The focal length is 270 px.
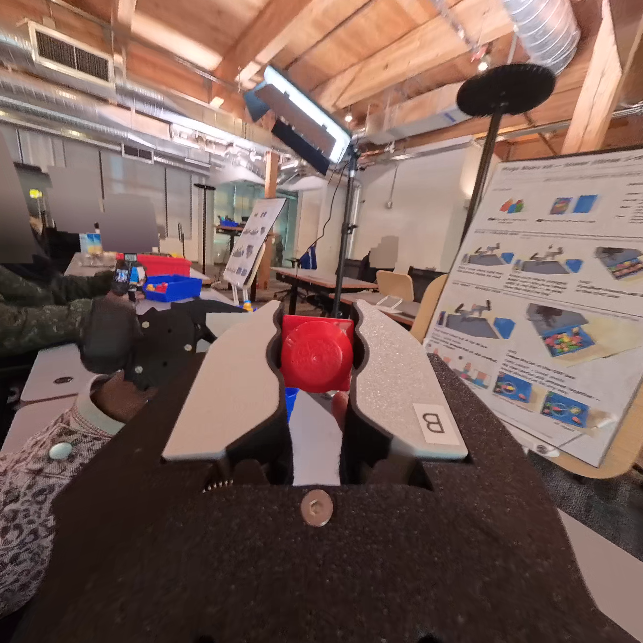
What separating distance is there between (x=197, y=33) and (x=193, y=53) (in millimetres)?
462

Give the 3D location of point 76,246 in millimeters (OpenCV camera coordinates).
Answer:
(-2785, -856, 3071)

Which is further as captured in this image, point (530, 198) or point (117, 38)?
point (117, 38)

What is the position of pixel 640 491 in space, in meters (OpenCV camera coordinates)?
(1.810, 0.961, 1.529)

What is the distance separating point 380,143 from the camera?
12.944ft

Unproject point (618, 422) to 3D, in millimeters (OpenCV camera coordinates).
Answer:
(376, 128, 341)

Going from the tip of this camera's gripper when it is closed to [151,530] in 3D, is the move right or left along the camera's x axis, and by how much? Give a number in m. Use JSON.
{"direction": "left", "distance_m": 0.027}

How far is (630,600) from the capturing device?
354 mm

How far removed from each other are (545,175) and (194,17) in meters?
4.634

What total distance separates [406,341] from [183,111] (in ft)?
17.065

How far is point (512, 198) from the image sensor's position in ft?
1.583

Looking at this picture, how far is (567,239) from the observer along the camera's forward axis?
0.412 metres

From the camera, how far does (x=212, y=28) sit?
3267 mm

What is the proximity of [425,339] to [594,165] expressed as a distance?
369mm

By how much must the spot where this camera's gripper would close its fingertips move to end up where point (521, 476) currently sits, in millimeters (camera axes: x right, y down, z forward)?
(46, 43, -85)

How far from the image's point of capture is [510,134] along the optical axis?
3.842 m

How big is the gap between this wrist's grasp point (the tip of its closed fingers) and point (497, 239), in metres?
0.484

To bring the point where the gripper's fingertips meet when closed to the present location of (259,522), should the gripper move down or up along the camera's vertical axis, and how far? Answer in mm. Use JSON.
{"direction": "down", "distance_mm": 44}

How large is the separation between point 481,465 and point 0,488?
1.250 feet

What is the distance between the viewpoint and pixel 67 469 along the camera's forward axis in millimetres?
253

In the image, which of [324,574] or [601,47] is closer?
[324,574]

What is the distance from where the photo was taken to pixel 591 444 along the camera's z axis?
35.4 cm

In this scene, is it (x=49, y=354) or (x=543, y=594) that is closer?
(x=543, y=594)

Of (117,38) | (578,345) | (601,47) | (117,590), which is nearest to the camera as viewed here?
(117,590)

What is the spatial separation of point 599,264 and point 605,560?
438mm

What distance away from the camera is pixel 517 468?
61 mm

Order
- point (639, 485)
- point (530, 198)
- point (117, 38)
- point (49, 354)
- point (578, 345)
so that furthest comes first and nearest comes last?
point (117, 38), point (639, 485), point (49, 354), point (530, 198), point (578, 345)
